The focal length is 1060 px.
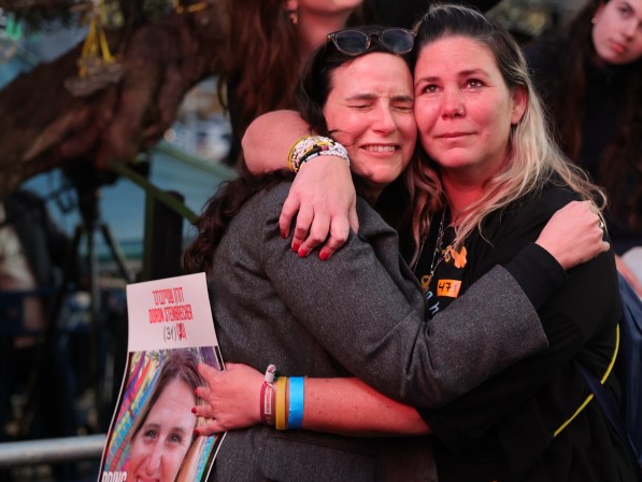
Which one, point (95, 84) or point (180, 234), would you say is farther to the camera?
point (95, 84)

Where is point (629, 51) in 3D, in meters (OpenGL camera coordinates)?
(0.96, 0.59, -3.23)

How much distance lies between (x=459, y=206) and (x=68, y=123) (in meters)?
1.96

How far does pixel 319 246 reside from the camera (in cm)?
177

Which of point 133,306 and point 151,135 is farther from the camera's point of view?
point 151,135

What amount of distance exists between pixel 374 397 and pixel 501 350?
0.24m

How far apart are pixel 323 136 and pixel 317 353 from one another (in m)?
0.42

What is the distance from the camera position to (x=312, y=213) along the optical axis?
175 cm

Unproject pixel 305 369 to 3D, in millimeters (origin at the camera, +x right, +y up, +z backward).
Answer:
(-27, -231, -1907)

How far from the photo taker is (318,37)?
2932 millimetres

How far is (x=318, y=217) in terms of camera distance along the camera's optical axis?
1742mm

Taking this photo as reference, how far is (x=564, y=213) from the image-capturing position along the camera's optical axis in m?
1.85

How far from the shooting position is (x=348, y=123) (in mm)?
1982

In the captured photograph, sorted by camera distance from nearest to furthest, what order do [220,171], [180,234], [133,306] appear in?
[133,306] < [180,234] < [220,171]

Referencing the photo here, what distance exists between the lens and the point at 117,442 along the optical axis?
2.06 metres

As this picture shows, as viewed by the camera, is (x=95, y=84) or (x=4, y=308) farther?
(x=4, y=308)

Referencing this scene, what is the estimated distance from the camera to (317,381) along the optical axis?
185cm

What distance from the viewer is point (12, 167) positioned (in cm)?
361

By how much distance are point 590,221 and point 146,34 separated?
233cm

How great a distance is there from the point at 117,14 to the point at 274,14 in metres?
1.36

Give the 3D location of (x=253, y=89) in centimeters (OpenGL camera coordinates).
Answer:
(-18, 39, -278)

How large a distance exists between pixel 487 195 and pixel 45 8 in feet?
8.72

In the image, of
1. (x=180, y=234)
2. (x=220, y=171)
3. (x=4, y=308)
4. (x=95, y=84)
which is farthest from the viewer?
(x=220, y=171)
